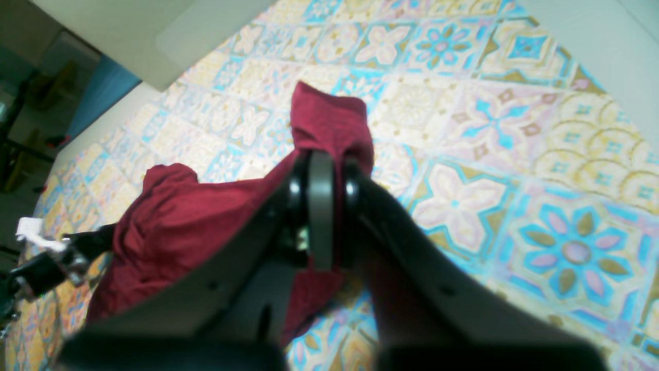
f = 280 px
- Quick one: depth of pixel (414, 260)?
(a) 0.041m
(b) 0.065m
- b
- Q: distance between pixel (458, 209) and pixel (527, 54)?
(a) 0.276m
(b) 0.181m
(c) 0.421m
- b
- Next, the distance between pixel (616, 199) and pixel (633, 325).
(a) 0.046m
(b) 0.086m
- b
- What's the distance to pixel (412, 86) from the camera position?
(a) 0.197m
(b) 0.343m
- b
- Which is nearer to the camera, would you say: pixel (616, 199) or pixel (527, 54)?
(a) pixel (527, 54)
(b) pixel (616, 199)
- b
